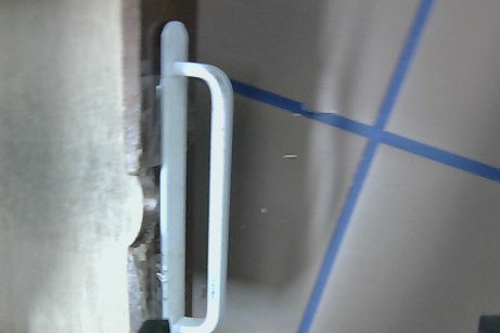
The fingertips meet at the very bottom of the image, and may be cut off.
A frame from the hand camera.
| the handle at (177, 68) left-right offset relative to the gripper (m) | left: 0.07 |
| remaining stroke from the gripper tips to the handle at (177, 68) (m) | 0.13 |
